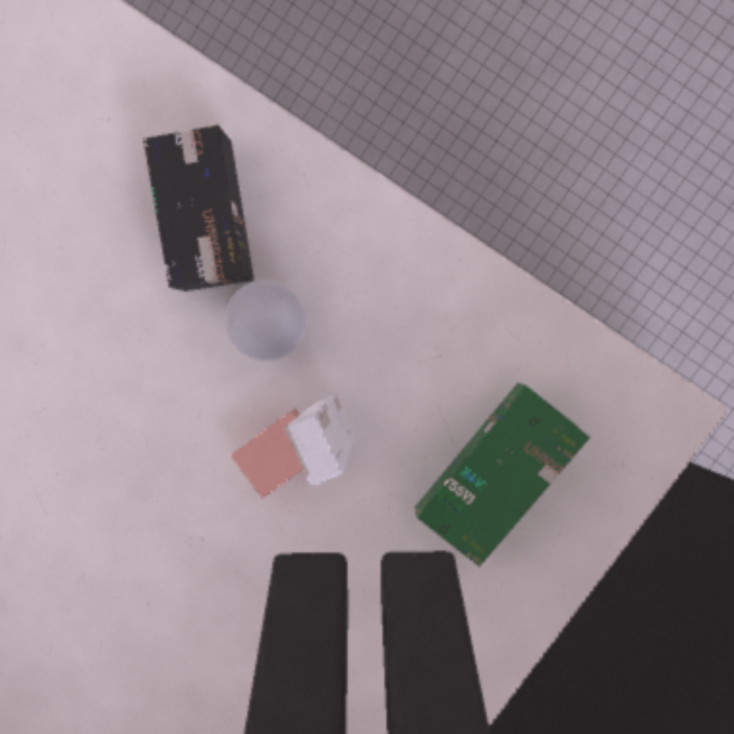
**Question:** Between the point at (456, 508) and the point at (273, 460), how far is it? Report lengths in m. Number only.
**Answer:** 0.137

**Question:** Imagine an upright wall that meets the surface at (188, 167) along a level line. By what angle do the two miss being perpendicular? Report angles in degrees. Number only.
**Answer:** 0

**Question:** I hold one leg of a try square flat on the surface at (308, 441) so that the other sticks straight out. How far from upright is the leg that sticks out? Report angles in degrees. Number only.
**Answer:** 0

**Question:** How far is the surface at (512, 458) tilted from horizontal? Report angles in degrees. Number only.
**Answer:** 0

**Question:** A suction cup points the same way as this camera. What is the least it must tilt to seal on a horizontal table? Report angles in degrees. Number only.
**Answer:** 4

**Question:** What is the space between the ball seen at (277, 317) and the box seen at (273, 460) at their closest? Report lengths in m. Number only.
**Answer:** 0.039

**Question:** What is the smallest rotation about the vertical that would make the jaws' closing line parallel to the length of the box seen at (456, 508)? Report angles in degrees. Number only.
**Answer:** 51

